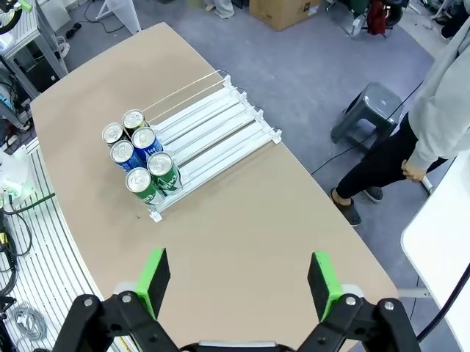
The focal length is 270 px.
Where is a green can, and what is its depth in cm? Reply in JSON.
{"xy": [162, 168], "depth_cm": 50.4}
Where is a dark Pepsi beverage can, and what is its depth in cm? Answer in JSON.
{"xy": [145, 142], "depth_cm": 52.1}
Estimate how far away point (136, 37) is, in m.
0.823
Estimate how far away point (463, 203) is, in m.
0.647
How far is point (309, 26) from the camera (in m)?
2.095
